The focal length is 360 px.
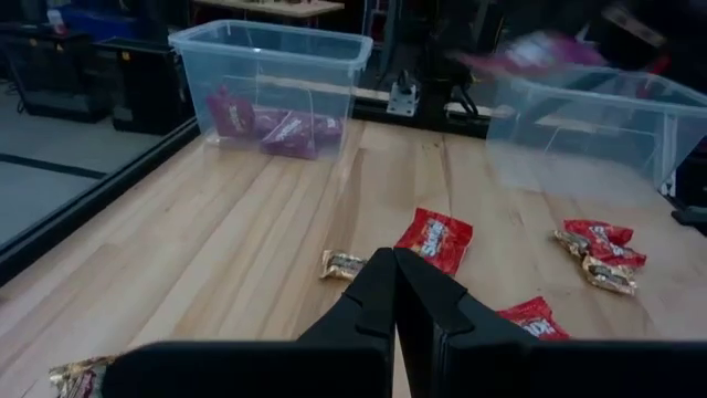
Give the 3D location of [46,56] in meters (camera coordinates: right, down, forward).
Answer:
(-1.946, -0.914, 2.230)

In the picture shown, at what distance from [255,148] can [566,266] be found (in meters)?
0.430

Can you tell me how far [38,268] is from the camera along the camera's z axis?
0.318 m

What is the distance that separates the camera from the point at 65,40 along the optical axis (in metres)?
2.164

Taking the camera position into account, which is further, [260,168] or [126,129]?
[126,129]

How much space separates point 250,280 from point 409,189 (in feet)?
0.812

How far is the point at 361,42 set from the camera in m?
0.549

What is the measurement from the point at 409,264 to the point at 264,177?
0.413m

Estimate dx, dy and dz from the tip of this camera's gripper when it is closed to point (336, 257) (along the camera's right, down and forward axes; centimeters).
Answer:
(-2.9, 3.5, 24.1)

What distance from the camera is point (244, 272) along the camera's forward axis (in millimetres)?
337

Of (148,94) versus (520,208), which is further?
(148,94)

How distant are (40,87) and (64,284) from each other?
9.547ft

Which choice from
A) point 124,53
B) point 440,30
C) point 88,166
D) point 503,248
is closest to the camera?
point 503,248

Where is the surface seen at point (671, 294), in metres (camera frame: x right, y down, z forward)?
(0.327, 0.096, 0.367)

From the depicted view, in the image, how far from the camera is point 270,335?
0.285m

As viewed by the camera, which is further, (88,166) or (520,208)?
(88,166)

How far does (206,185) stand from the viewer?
45.0 centimetres

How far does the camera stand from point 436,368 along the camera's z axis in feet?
0.212

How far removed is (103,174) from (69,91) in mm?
902

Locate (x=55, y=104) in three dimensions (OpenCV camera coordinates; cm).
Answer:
(-204.6, -66.6, 241.2)

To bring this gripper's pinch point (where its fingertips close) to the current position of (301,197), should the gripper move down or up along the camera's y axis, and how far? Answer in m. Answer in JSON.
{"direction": "up", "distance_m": 0.025}

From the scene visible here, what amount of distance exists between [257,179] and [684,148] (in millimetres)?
545

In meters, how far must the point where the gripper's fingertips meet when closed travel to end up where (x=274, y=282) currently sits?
0.243

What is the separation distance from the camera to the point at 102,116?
2493 mm

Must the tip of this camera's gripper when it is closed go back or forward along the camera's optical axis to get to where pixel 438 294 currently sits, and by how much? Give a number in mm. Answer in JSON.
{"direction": "back", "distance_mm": 36}

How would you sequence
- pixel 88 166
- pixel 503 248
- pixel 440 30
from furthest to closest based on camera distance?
pixel 88 166
pixel 440 30
pixel 503 248

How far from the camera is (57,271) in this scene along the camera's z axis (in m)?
0.317
